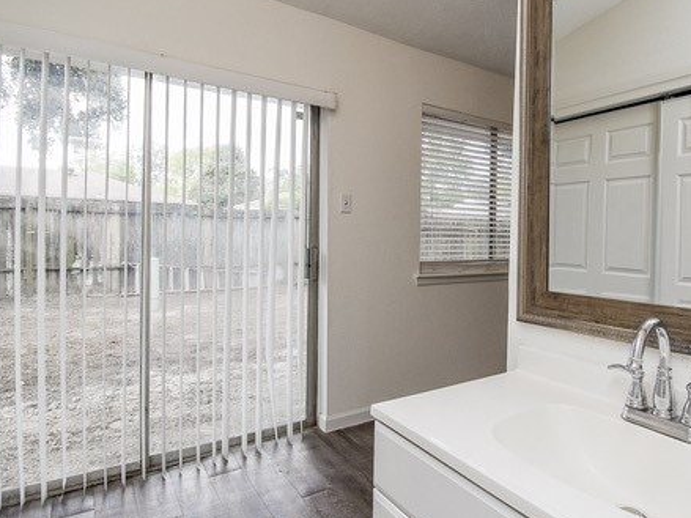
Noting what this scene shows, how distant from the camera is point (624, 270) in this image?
94 centimetres

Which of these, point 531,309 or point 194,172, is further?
point 194,172

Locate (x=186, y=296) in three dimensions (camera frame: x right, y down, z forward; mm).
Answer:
(-730, 174, 2166)

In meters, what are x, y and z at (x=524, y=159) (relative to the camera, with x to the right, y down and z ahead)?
(0.51, -0.28, 1.15)

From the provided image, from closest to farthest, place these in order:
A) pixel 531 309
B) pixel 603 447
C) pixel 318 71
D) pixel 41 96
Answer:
1. pixel 603 447
2. pixel 531 309
3. pixel 41 96
4. pixel 318 71

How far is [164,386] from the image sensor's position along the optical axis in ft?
7.07

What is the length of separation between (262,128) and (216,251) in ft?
2.17

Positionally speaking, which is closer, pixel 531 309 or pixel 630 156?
pixel 630 156

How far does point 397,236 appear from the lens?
2.68 meters

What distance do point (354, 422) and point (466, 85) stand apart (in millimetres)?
2340

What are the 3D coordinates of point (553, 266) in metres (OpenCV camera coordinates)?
(0.56, 0.02, 1.08)

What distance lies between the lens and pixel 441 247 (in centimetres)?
289

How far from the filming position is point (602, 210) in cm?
100

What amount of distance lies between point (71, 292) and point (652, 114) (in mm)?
2170

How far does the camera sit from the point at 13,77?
183 cm

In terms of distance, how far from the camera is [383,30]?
2474 millimetres

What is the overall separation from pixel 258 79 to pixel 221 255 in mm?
898

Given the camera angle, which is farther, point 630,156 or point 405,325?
point 405,325

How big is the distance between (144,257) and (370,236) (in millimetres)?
1178

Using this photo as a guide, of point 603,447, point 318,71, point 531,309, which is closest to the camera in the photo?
point 603,447

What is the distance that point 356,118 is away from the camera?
2.51m

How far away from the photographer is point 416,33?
2.47 meters

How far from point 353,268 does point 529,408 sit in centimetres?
169
